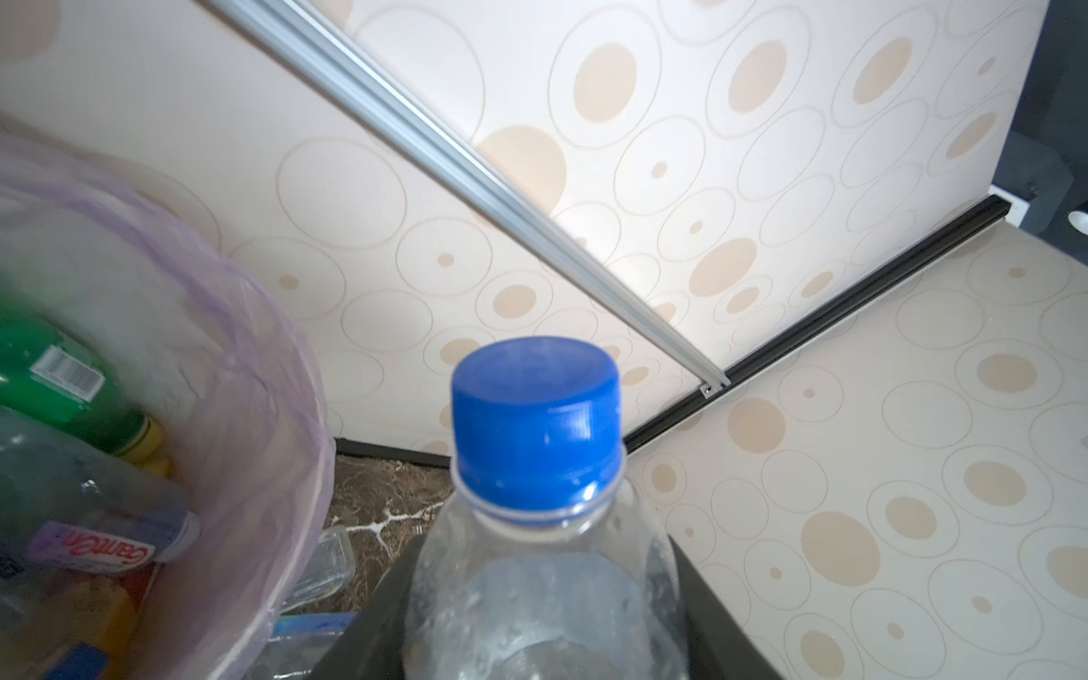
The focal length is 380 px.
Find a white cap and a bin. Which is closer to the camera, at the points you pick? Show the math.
White cap: pixel (190, 530), depth ≈ 26.1 cm
Bin: pixel (122, 275), depth ≈ 23.0 cm
Comparison: 23.0 < 26.1
Closer to the camera: bin
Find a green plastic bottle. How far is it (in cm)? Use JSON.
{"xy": [119, 428], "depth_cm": 25.6}
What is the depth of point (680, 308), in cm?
60.7
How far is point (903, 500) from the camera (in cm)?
60.4
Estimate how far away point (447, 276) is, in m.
0.439
